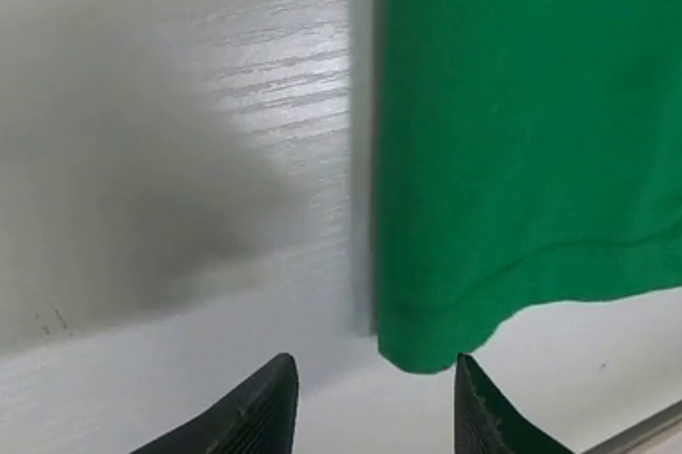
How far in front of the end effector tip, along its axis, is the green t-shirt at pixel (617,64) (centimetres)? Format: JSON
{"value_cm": 7.5}
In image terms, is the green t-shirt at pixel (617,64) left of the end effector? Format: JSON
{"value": false}
